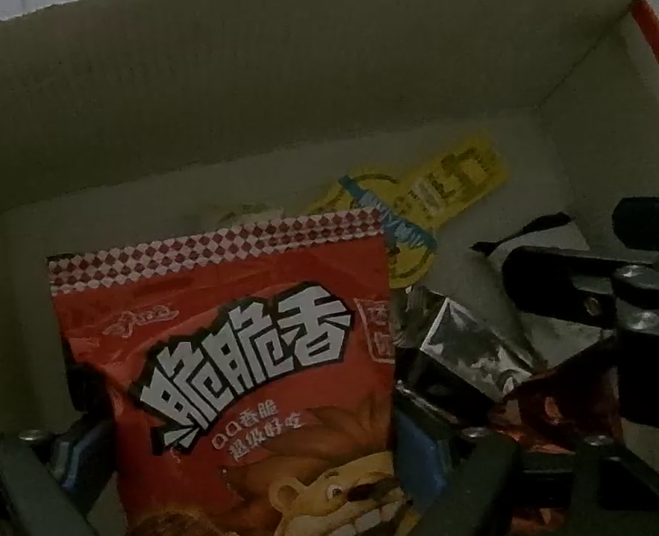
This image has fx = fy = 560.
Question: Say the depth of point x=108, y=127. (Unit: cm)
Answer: 18.3 cm.

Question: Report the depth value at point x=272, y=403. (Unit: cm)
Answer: 13.3 cm.

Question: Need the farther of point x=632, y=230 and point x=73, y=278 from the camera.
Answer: Point x=632, y=230.

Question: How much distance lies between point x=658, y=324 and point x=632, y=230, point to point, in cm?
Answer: 9.2 cm.

